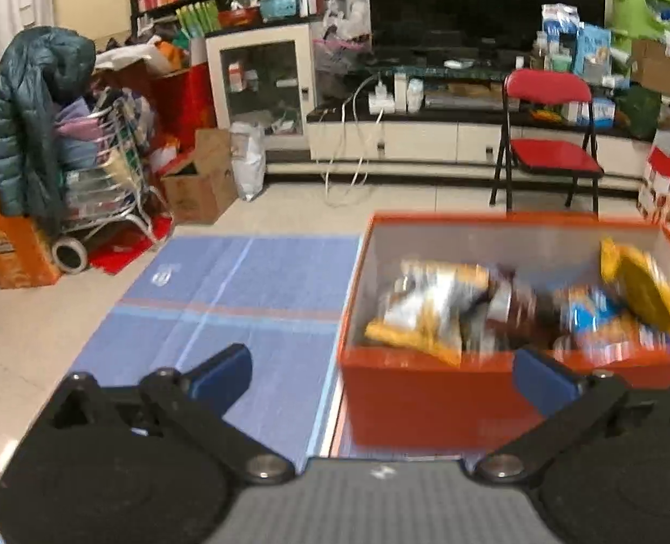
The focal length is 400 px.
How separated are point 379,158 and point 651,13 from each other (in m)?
1.431

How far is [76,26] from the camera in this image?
58.61 inches

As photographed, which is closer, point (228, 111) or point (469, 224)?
point (469, 224)

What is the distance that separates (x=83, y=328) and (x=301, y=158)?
1.046m

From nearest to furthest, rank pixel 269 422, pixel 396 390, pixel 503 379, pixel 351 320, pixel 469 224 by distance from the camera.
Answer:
pixel 503 379 → pixel 396 390 → pixel 351 320 → pixel 269 422 → pixel 469 224

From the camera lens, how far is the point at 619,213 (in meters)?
1.239

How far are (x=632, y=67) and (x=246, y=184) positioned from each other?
67.13 inches

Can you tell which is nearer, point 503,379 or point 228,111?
point 503,379

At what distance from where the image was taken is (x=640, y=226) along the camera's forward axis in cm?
29.4

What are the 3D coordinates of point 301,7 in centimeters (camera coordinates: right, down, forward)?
(-16.5, -103.5, 134.0)

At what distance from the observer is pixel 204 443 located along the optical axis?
7.0 cm

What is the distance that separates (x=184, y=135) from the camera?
1619mm

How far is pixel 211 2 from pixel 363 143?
1071 millimetres

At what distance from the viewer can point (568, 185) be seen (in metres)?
1.340

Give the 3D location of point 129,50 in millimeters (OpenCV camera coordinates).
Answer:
(-788, -787, 1177)

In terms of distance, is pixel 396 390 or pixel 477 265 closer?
pixel 396 390

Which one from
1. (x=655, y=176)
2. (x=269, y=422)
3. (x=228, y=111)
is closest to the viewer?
(x=269, y=422)

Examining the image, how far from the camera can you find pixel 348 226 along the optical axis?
4.400 feet

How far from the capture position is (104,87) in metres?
1.187

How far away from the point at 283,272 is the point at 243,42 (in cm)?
139.1

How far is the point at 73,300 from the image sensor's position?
1.168m

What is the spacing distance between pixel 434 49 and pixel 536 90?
0.575m

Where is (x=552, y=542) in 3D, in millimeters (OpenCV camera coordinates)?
(30, 41, 43)
